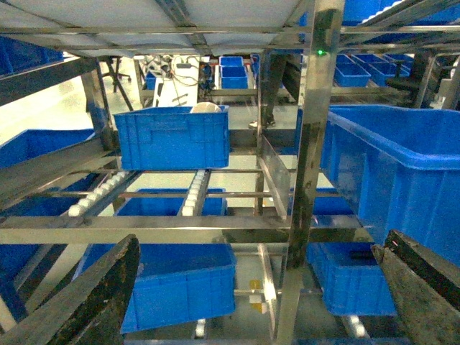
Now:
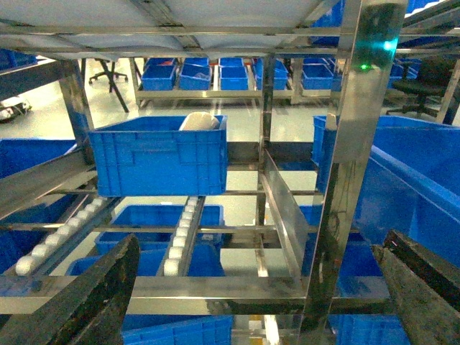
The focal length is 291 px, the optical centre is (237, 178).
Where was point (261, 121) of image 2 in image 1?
[259, 113]
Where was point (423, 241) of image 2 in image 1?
[371, 178]
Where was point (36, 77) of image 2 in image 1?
[64, 73]
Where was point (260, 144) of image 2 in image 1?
[258, 132]
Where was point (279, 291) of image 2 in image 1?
[270, 224]
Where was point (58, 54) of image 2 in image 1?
[85, 52]
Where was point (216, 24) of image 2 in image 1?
[221, 25]
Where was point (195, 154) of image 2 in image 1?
[202, 133]
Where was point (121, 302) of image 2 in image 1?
on the gripper
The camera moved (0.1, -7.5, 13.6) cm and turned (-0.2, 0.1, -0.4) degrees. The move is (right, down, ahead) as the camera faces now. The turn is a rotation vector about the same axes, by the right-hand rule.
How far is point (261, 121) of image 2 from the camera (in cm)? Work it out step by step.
In image 1: (259, 113)
Lens distortion: small
With the camera's turn undone = (259, 113) rotated by (0.2, -0.1, 0.4) degrees = (259, 112)
Disparity in y = 112 − 121 = -9 px, too small to triangulate
Estimated depth ≈ 102.1 cm
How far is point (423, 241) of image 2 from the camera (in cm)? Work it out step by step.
In image 1: (371, 178)
Lens distortion: small
With the camera's turn undone = (371, 178) rotated by (0.2, -0.1, 0.4) degrees = (370, 178)
Disparity in y = 178 − 241 = -63 px
Pixels from centre = 178 − 178 = 0 px
Depth = (focal length × move down − pixels from centre × move ahead) / disparity = (291 × (-7.5) − 0 × 13.6) / (-63) = (-2182.5 − 0) / (-63) = -2182.5 / (-63) = 34.6 cm
